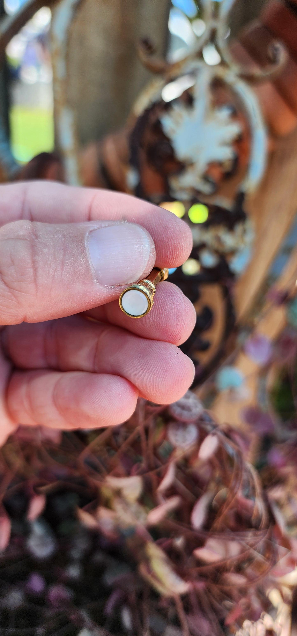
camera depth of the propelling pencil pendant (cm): 11.2
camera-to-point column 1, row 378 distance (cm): 16.2
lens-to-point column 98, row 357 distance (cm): 14.3
